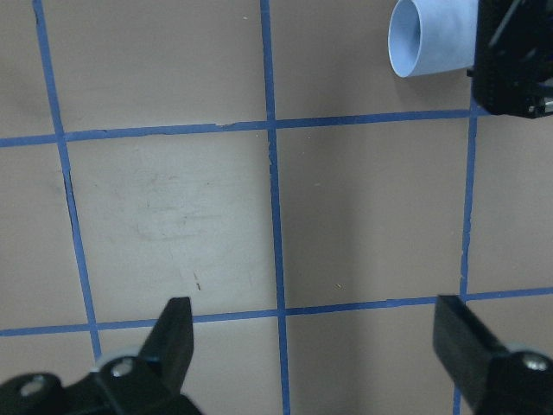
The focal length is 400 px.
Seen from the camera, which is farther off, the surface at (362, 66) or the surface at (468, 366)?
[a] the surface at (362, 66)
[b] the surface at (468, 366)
a
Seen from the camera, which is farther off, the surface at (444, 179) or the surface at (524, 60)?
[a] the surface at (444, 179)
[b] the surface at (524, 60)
a
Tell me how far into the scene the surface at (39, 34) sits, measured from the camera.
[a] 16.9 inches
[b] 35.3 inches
a
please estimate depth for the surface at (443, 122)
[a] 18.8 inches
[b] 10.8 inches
a
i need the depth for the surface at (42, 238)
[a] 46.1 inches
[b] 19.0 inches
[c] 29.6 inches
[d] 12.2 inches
b
